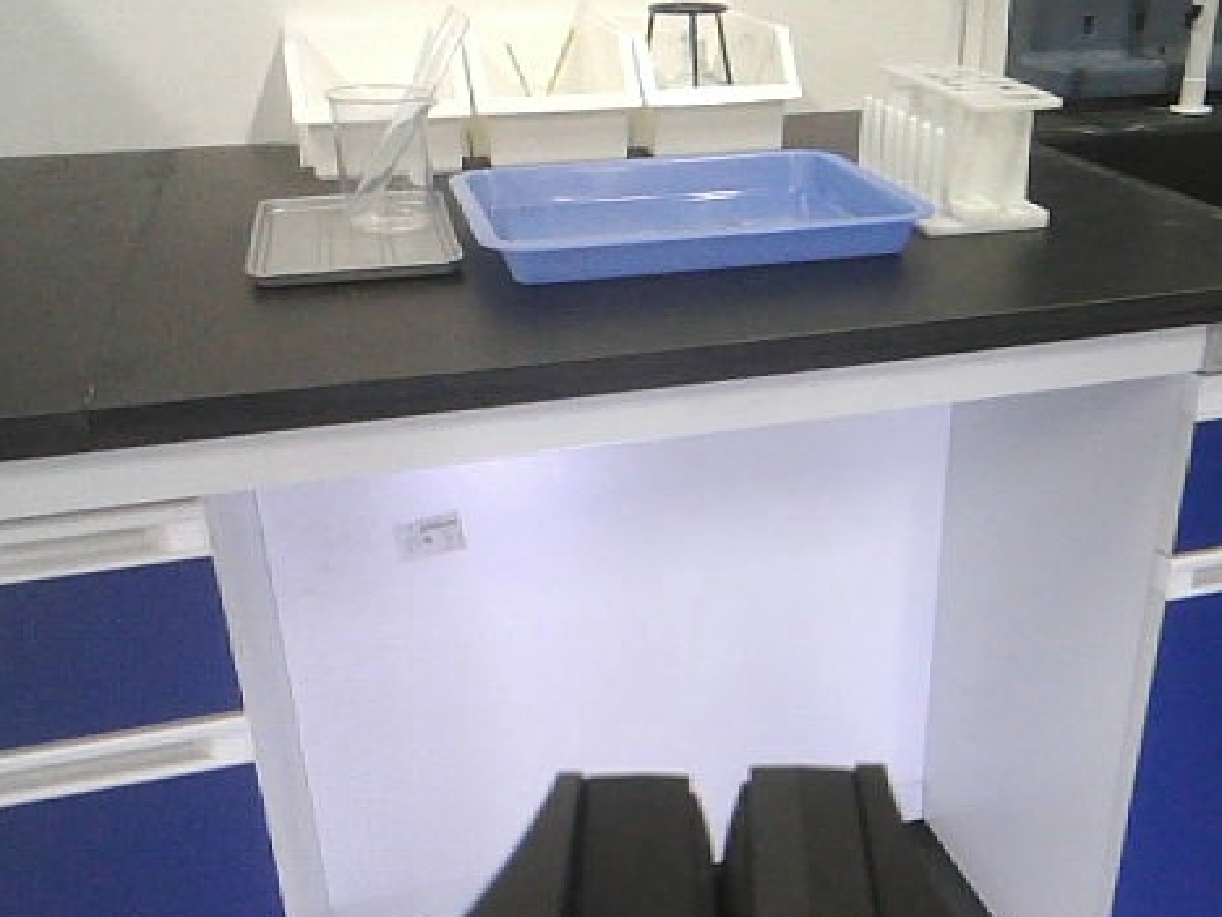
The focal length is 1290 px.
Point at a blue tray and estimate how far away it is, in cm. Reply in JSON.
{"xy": [685, 212], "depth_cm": 106.4}
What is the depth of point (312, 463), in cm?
73.6
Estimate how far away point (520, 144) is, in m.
1.205
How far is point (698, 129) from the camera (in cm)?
124.4
